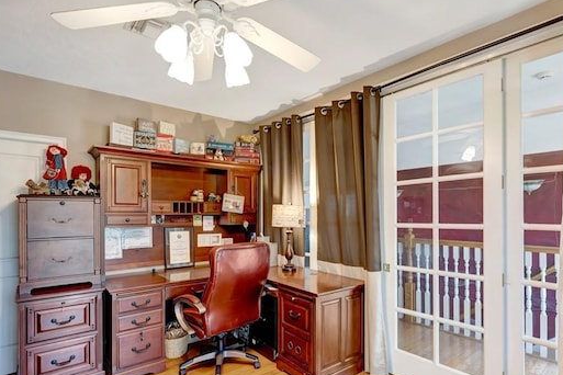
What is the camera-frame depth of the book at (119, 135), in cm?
293.9
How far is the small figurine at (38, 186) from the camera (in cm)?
250.0
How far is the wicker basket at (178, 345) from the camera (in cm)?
303.1
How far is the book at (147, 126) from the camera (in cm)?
309.0
